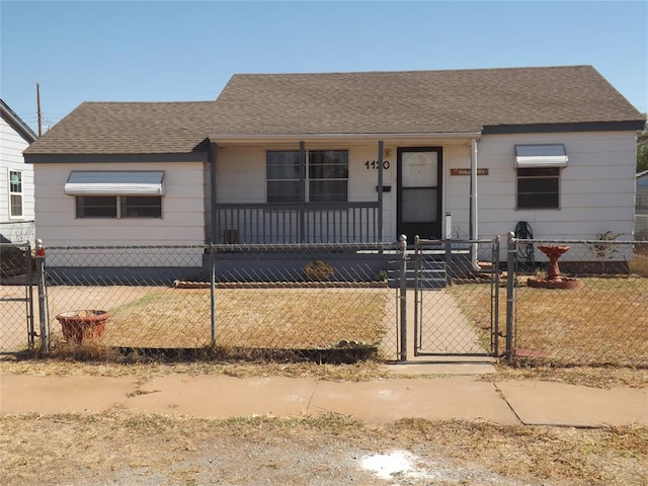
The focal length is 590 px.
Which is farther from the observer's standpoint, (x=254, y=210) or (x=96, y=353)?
(x=254, y=210)

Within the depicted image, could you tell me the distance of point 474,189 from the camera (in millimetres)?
13188

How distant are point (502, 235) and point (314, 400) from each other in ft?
31.7

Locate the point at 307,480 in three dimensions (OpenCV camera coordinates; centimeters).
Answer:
(-11, 153, 379)

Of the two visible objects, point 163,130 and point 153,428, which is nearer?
point 153,428

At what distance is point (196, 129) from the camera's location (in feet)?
47.4

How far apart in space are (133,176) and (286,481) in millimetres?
10953

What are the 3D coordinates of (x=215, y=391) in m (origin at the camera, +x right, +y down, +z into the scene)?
(-1.03, 1.41, 5.60)

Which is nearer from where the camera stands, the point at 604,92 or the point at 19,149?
the point at 604,92

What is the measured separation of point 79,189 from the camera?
523 inches

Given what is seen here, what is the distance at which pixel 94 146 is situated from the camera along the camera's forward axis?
1377 cm

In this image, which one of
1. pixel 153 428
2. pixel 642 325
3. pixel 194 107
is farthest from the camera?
pixel 194 107

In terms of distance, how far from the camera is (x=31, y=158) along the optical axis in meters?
13.5

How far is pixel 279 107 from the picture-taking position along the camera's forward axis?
15188 millimetres

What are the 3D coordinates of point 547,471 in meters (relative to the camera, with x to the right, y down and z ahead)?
(1.45, 1.48, 3.83)

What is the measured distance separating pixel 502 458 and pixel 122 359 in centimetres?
429

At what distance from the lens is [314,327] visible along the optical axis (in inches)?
324

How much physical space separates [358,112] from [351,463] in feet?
37.9

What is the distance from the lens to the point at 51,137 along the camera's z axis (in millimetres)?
14180

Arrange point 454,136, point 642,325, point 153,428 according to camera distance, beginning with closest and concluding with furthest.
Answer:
1. point 153,428
2. point 642,325
3. point 454,136

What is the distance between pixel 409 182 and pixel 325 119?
2.55 metres

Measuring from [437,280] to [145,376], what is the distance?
24.9 ft

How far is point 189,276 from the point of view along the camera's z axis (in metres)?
13.6
